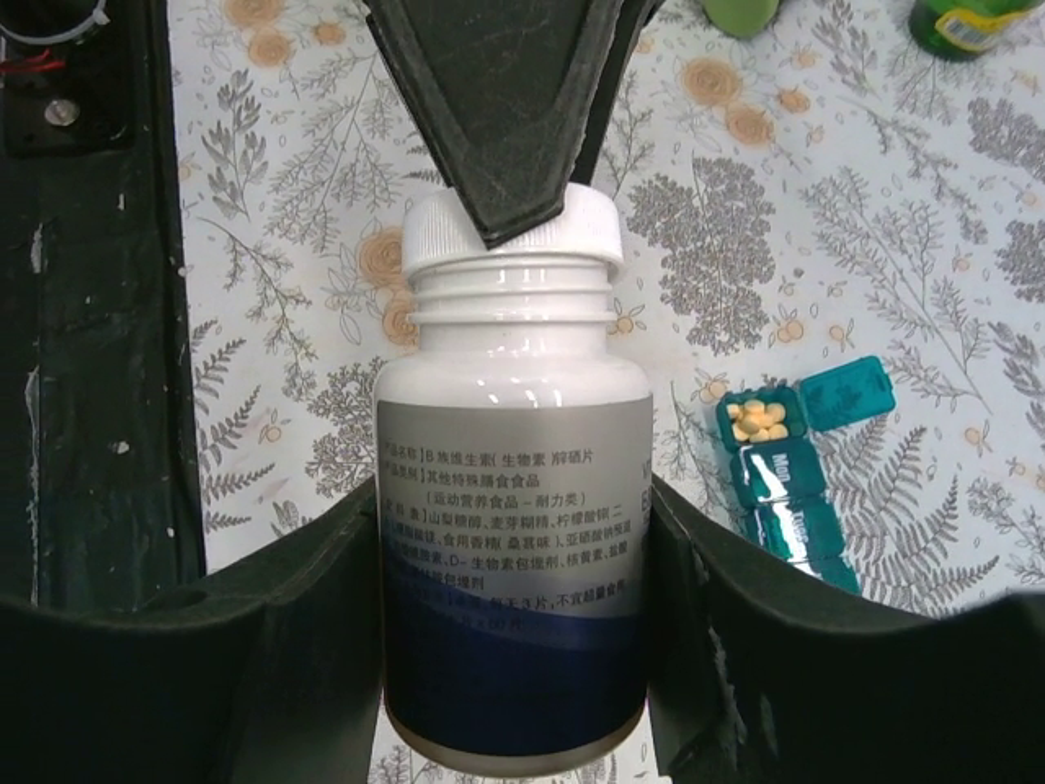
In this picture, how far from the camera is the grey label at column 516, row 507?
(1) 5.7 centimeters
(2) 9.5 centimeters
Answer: 2
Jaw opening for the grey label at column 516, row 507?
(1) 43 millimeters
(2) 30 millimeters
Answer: 2
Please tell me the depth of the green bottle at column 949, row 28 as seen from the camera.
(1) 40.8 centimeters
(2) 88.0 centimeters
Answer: 1
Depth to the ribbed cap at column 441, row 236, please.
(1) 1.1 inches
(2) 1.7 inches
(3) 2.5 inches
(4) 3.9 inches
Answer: 4
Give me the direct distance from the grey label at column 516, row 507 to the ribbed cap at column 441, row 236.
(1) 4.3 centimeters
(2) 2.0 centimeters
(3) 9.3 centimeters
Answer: 1
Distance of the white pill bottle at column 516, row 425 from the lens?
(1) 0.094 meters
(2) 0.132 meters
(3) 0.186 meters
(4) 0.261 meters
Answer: 1
